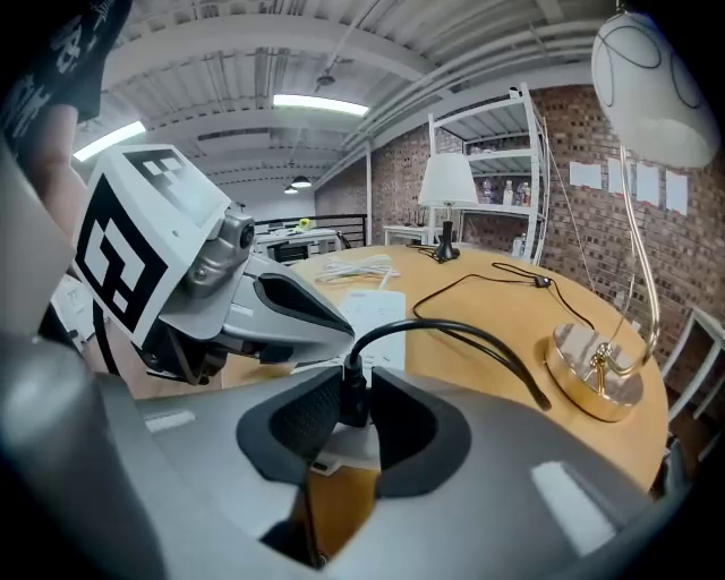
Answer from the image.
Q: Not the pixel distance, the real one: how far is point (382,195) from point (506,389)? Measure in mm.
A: ~3361 millimetres
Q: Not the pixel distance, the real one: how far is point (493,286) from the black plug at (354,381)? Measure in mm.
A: ~386 millimetres
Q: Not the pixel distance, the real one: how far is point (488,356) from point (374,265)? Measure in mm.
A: ~304 millimetres
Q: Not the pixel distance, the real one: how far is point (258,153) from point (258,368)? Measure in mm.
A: ~4657 millimetres
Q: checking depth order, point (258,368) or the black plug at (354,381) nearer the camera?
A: the black plug at (354,381)
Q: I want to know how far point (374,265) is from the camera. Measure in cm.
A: ~40.8 centimetres
